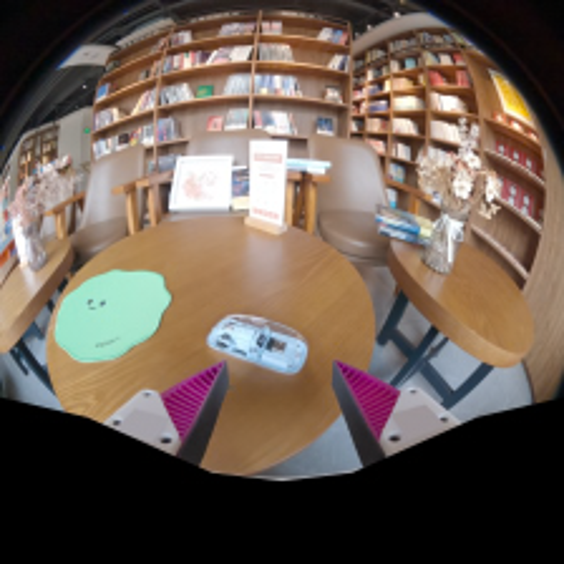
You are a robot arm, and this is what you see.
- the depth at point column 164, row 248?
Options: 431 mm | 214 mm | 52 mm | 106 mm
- 431 mm
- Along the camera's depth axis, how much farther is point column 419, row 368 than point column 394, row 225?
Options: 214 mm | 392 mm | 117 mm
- 117 mm
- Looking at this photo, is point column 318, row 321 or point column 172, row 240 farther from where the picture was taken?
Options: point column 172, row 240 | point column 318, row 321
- point column 172, row 240
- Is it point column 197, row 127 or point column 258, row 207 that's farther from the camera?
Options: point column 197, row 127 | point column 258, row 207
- point column 197, row 127
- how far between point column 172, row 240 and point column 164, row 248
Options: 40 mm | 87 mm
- 40 mm
